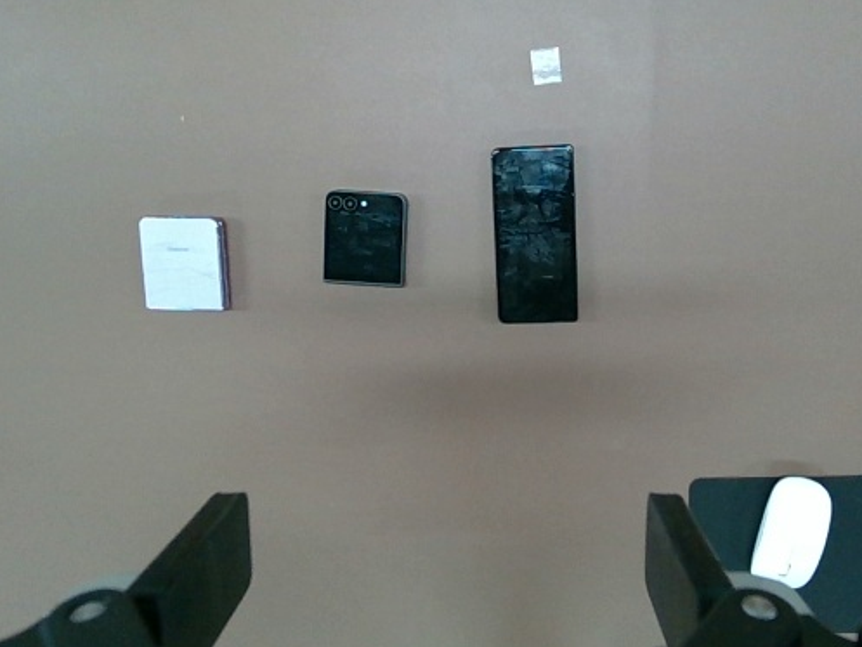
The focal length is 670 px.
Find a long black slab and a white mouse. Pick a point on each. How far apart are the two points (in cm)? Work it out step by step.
Long black slab: at (536, 233), depth ≈ 59.5 cm
White mouse: at (793, 529), depth ≈ 61.8 cm
Gap across the image ≈ 36.4 cm
Depth gap = 61.8 - 59.5 = 2.3 cm
Straight-line distance = √(gap across the image² + depth gap²) = √(36.4² + 2.3²) = 36.5 cm
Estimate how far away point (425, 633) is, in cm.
67.4
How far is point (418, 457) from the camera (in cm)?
64.2
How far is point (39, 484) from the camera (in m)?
0.668
